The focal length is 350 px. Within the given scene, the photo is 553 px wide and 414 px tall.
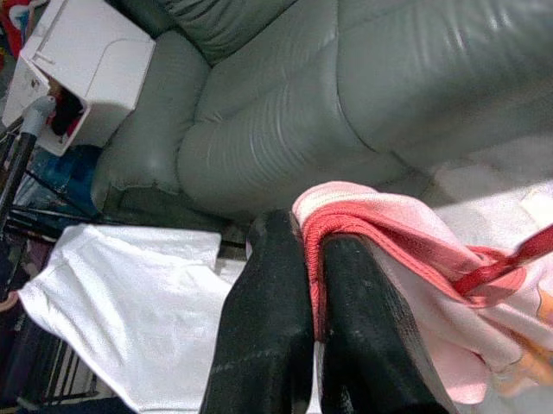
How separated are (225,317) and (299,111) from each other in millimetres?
704

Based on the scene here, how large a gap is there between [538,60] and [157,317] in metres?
0.678

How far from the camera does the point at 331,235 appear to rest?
0.078 meters

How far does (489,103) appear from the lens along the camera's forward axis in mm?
584

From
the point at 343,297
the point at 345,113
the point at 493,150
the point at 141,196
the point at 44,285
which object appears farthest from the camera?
the point at 141,196

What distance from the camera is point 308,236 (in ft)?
0.260

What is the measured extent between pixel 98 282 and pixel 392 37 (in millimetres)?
643

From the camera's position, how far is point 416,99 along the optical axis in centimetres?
59.8

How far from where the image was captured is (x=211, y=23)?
1.029 m

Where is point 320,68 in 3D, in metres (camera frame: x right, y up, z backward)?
(0.088, 0.289, -0.728)

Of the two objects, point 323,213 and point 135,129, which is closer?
point 323,213

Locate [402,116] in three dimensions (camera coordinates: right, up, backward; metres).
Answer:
(0.223, 0.164, -0.630)

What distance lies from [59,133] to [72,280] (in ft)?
2.627

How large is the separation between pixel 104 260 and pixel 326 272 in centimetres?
60.6

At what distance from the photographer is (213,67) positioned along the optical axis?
114.2cm

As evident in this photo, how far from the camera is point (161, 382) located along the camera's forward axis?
1.406ft

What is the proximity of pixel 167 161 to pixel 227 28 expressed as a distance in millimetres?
435

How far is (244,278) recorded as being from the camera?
67mm

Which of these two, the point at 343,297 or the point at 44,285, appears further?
the point at 44,285

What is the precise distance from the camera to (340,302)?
6.2 cm

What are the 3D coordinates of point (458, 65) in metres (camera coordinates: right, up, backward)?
(0.280, 0.221, -0.541)

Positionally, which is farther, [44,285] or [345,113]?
[345,113]

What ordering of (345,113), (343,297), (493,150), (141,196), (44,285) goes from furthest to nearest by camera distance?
1. (141,196)
2. (493,150)
3. (345,113)
4. (44,285)
5. (343,297)
